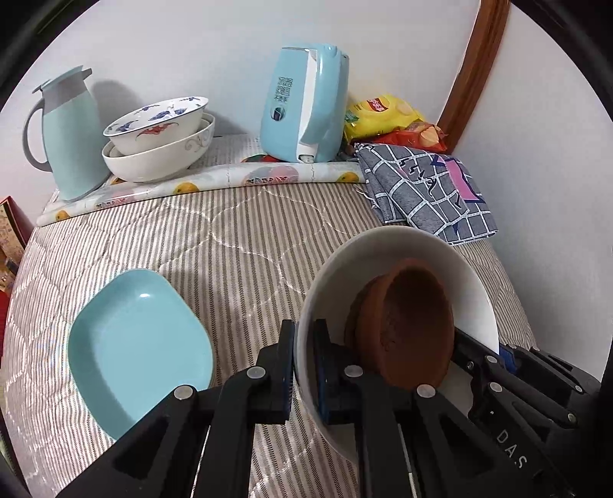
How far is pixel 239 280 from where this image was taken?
0.243 meters

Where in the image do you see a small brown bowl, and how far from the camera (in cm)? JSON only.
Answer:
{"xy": [414, 329], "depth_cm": 12.3}

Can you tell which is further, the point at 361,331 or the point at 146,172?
the point at 146,172

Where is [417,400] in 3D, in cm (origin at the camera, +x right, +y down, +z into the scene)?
(3.7, 4.4, 6.1)

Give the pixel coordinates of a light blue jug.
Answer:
[68, 134]

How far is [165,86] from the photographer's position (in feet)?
0.937

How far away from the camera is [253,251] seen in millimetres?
267

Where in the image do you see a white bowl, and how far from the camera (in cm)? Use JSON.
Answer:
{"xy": [414, 252], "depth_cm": 12.3}

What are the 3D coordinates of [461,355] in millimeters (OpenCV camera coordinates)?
(90, 51, 105)

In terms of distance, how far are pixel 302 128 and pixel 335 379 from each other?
329 mm

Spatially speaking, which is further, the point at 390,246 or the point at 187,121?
the point at 187,121

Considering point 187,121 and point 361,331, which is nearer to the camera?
point 361,331

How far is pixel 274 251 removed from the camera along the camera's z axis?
271 mm

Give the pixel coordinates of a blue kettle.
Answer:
(307, 103)

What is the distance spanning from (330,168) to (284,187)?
0.248 ft

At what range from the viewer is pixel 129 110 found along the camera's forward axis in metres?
0.289

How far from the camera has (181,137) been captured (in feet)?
0.865

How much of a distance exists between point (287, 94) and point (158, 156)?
20.0cm

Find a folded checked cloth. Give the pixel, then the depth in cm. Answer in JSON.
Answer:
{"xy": [428, 188], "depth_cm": 33.7}

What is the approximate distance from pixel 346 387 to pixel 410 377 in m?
0.058

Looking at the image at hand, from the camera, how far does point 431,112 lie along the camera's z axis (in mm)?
465

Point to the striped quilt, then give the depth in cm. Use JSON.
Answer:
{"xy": [237, 238], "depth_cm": 27.3}

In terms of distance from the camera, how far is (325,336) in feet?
0.300
